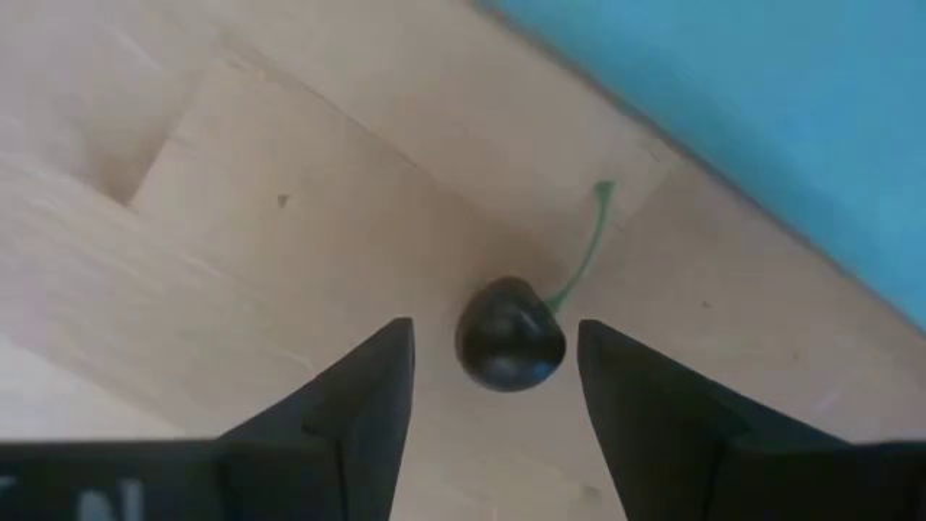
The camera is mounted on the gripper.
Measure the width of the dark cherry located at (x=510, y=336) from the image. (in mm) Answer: It's about 24 millimeters across.
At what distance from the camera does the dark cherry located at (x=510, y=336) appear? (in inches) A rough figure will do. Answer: Close to 4 inches.
